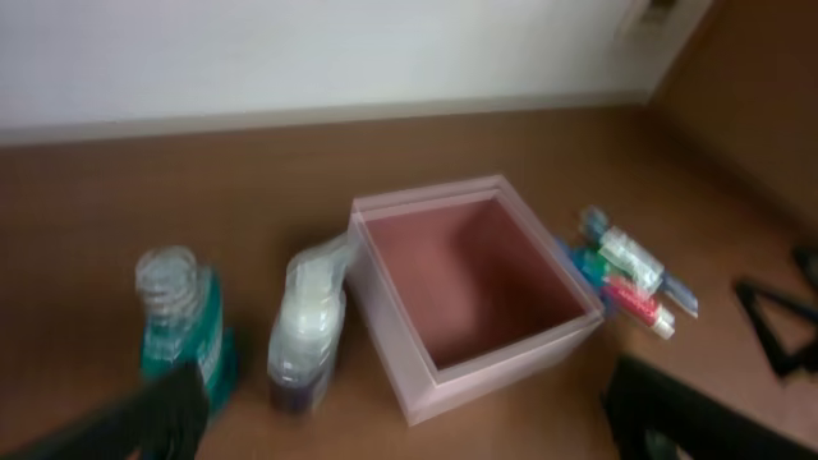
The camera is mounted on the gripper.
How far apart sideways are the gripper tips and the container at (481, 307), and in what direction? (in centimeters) My estimate is 8.2 cm to the right.
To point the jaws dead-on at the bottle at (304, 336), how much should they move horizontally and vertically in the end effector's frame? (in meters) It's 0.069 m to the left and 0.112 m down.
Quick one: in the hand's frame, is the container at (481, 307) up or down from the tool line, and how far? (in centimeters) Shift 21.7 cm down.
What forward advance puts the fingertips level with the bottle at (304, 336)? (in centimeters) 14.5 cm forward.
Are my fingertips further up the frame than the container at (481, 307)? No.
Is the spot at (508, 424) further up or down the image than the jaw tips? The spot at (508, 424) is further down in the image.
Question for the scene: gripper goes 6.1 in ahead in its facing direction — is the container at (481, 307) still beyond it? Yes
